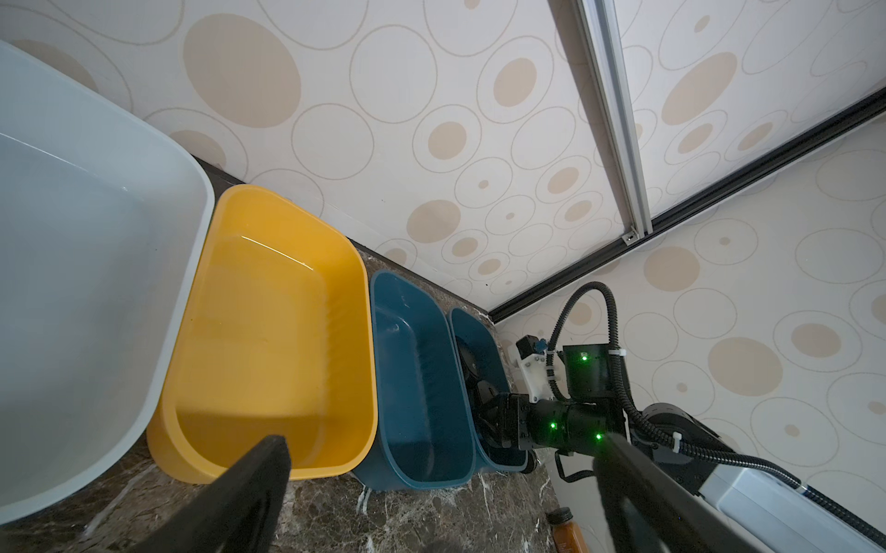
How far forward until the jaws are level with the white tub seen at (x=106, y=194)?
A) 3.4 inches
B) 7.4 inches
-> B
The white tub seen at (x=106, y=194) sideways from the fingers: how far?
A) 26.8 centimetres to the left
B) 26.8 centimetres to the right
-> A
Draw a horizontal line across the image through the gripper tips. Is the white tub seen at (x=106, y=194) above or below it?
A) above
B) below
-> A
